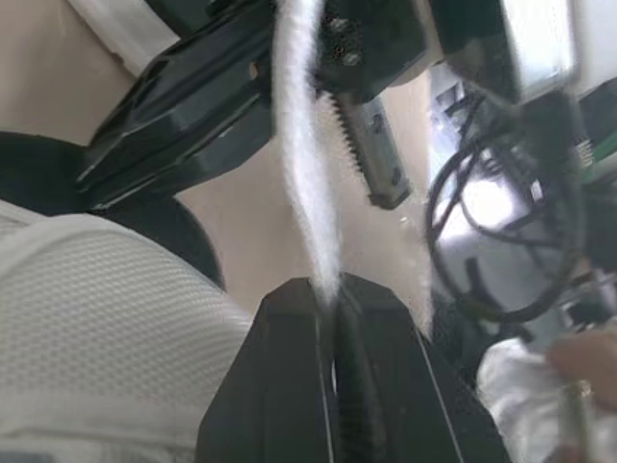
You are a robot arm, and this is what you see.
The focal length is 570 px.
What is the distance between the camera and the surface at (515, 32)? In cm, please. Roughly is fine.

11

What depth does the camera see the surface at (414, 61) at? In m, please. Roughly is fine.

0.16

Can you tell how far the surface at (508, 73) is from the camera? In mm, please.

115

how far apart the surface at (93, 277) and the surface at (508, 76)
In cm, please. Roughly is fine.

9

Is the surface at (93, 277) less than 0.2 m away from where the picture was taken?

yes

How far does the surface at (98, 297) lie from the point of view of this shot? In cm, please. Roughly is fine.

9

